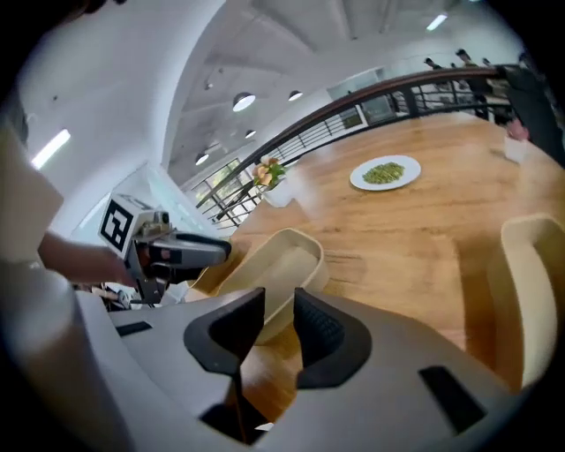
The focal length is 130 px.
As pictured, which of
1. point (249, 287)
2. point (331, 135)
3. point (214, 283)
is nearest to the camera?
point (249, 287)

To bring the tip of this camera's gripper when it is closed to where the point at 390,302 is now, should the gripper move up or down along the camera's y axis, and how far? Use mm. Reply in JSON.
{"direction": "down", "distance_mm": 29}

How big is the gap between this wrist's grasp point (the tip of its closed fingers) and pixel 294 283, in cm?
9.2

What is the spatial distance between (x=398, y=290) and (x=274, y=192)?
0.340m

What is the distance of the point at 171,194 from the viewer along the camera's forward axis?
2325 millimetres

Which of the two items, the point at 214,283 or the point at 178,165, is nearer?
the point at 214,283

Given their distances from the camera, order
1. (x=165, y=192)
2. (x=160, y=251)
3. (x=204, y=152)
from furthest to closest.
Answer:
1. (x=204, y=152)
2. (x=165, y=192)
3. (x=160, y=251)

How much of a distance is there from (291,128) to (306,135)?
5698 millimetres

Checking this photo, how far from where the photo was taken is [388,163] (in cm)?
25.1

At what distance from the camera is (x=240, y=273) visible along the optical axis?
0.215 meters

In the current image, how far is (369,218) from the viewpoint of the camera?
19.5 centimetres

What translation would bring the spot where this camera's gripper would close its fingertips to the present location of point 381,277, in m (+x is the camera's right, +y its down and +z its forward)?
(0.119, 0.011, 0.017)

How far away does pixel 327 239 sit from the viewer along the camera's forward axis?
0.216m

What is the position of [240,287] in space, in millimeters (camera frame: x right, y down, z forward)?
(-73, 115, 213)

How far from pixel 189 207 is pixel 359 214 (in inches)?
121.93

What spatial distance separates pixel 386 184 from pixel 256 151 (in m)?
1.192

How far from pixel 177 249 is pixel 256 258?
0.124 m

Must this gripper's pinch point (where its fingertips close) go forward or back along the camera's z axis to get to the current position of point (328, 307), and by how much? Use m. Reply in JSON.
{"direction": "back", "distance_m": 0.037}

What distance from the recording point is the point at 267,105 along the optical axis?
4.347m

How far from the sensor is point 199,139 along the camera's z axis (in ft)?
13.421

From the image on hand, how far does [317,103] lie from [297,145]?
6.684ft

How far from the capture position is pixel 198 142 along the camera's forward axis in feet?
13.584

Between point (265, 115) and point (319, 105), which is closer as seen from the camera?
point (319, 105)

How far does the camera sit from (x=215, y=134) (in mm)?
4505

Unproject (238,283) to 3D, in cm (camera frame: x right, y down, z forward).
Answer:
(-7.5, 10.8, 21.3)

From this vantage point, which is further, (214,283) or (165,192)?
(165,192)

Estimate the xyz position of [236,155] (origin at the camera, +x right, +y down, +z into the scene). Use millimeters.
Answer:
(-2086, -2969, 5518)
